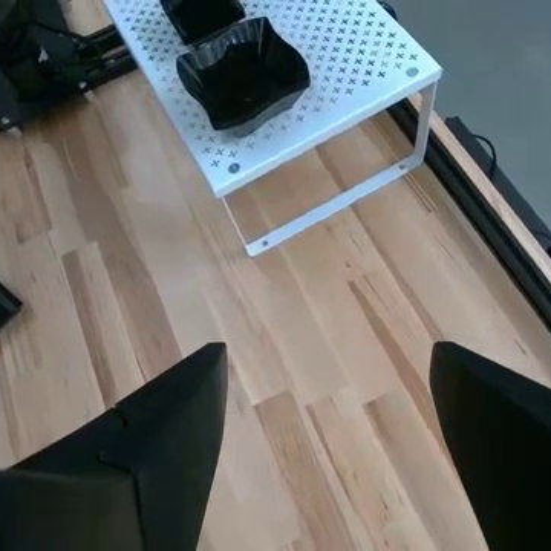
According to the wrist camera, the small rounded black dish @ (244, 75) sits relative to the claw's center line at 66 millimeters up.
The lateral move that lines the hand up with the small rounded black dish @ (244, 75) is 50 millimeters to the left.
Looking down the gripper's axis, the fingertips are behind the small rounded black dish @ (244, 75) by 361 millimeters.
